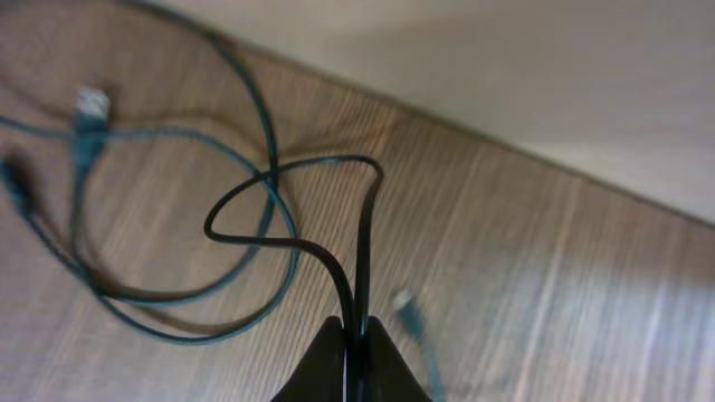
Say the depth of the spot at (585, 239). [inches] ~8.8 inches
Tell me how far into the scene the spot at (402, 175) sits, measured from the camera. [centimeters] ~22.1 centimeters
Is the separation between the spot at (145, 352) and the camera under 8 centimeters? no
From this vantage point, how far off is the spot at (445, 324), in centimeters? ~21.1 centimeters
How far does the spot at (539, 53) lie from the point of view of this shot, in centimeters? ~14.1 centimeters
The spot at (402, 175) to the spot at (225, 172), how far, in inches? ~4.2 inches
